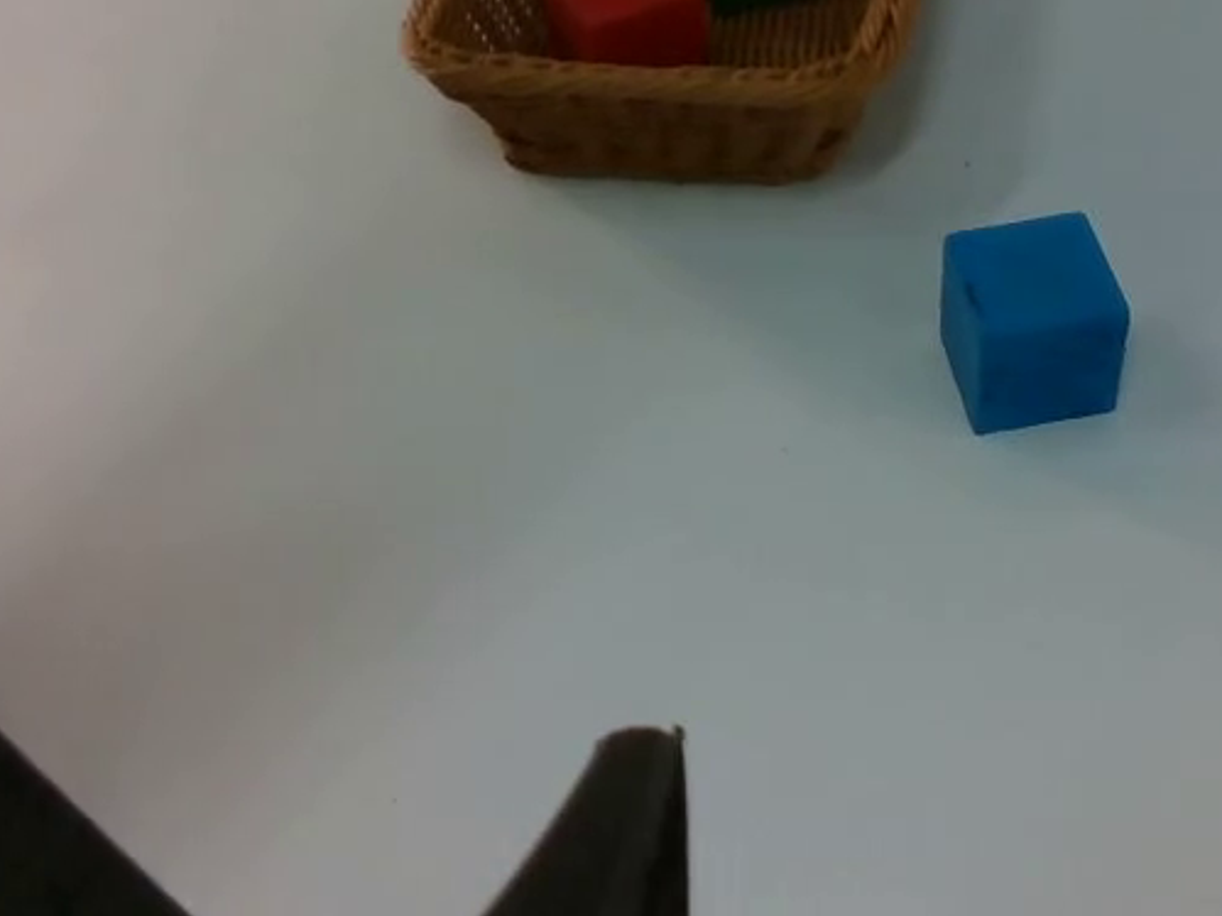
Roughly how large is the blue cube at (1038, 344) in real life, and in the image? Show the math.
Physical span ≈ 6.9 cm
Opposite edges: (1017, 220), (1053, 423)
Span in pixels = √((1053 − 1017)² + (423 − 220)²) = 206 px
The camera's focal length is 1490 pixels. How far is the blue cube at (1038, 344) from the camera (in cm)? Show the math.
Depth = focal length × physical span ÷ span in pixels = 1490 × 6.9 ÷ 206 = 49.9 cm
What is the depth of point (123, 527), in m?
0.512
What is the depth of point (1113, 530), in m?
0.476
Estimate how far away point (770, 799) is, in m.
0.425
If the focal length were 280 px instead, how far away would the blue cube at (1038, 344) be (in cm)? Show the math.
Depth = focal length × physical span ÷ span in pixels = 280 × 6.9 ÷ 206 = 9.4 cm
